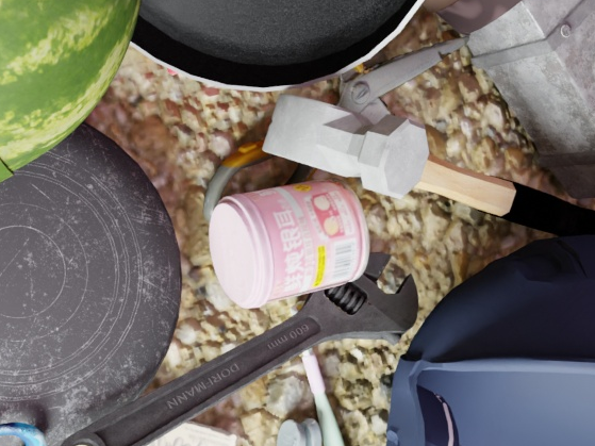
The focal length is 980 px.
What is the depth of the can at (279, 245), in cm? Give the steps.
Endpoints: (211, 260), (366, 221)
True span ≈ 9.5 cm
Span in pixels = sqrt((366 - 211)^2 + (260 - 221)^2) = 160 px
Distance = focal length * true span / span in pixels = 980 * 9.5 / 160 = 58.2 cm
